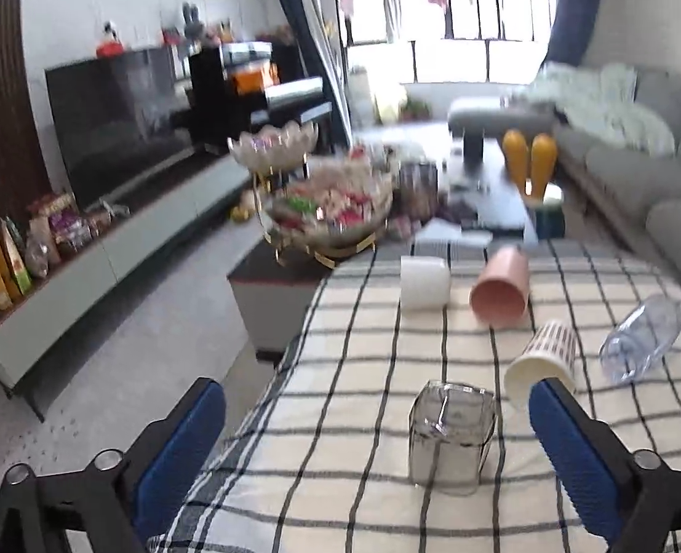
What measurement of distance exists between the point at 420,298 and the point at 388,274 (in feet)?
0.389

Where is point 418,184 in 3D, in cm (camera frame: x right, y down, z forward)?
(19.6, -23.3, 92.8)

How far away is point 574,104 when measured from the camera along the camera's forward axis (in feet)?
6.244

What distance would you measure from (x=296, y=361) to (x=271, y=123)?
8.053 feet

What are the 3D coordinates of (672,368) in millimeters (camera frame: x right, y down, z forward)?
(401, 116, 319)

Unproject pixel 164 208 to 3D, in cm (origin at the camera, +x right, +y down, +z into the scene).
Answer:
(-86.5, -32.5, 169.0)

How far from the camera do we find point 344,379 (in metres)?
0.418

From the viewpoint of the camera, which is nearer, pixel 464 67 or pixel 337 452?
pixel 337 452

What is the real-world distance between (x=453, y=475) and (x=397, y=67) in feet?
15.835

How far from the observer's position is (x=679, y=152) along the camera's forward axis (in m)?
1.304

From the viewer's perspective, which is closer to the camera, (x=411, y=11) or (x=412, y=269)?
(x=412, y=269)

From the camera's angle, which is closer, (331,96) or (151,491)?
(151,491)

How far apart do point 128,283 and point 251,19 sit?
2.757 m

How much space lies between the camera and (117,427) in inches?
38.76

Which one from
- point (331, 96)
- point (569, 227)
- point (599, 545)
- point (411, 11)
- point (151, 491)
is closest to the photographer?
point (151, 491)

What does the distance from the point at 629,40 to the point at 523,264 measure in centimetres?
342.2

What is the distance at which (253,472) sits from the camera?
0.325m

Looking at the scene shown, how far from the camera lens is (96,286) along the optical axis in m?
1.301

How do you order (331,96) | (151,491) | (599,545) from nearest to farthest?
(151,491)
(599,545)
(331,96)

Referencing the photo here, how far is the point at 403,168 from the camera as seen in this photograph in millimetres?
922

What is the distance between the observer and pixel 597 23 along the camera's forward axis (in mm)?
2212

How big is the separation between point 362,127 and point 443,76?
1.226m

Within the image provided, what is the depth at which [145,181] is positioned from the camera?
6.134 ft
